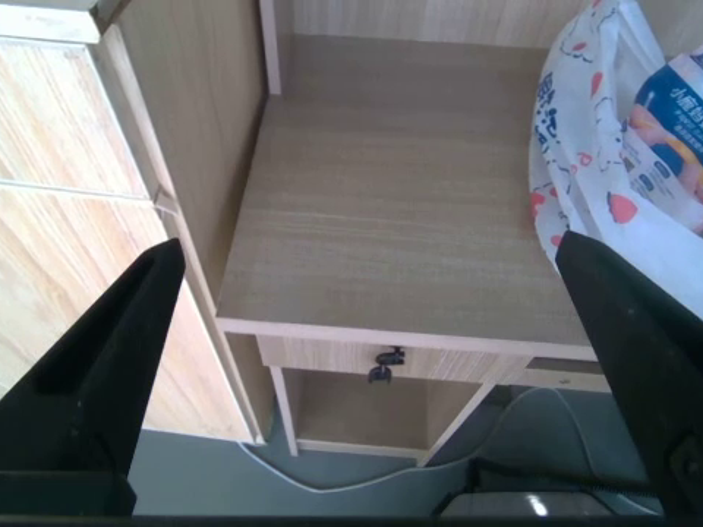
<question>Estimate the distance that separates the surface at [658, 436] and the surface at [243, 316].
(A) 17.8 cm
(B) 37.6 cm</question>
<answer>(B) 37.6 cm</answer>
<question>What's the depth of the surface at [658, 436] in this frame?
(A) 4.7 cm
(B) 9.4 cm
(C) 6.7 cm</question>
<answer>(B) 9.4 cm</answer>
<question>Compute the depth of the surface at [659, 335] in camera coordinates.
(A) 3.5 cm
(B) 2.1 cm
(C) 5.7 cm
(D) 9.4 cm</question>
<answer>(D) 9.4 cm</answer>
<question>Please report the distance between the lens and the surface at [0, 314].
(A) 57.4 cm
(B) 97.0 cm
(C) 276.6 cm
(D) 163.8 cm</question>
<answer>(A) 57.4 cm</answer>
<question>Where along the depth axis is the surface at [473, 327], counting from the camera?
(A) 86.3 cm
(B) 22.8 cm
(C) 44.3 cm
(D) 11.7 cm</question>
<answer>(C) 44.3 cm</answer>
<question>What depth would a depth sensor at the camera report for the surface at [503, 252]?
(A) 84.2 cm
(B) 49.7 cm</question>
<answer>(B) 49.7 cm</answer>
